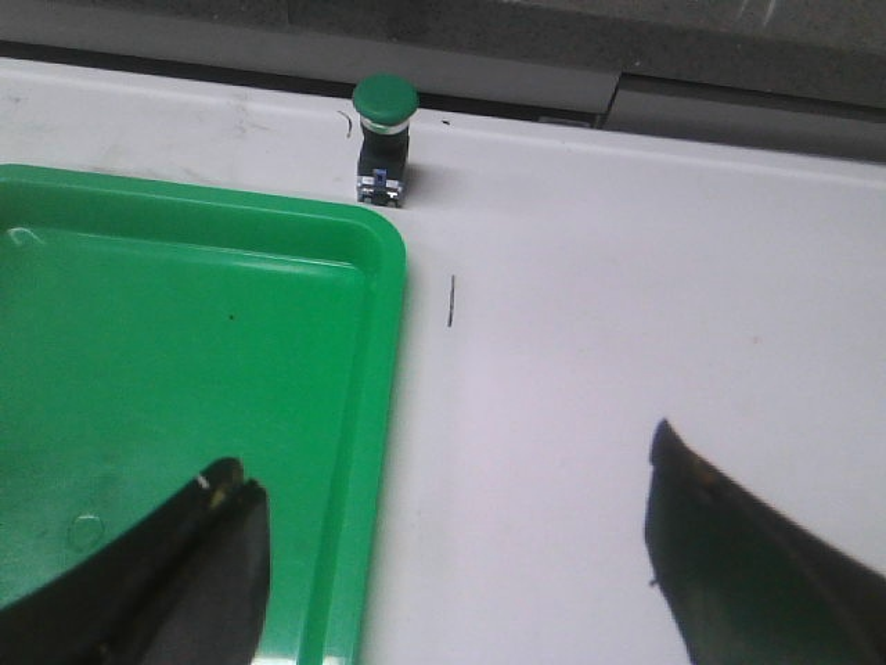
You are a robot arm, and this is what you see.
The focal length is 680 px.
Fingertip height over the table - 219 mm.
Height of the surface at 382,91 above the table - 74 mm.
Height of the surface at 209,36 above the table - 35 mm.
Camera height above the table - 333 mm.
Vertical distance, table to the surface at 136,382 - 0 mm.
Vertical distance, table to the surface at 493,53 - 58 mm.
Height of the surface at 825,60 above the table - 87 mm.
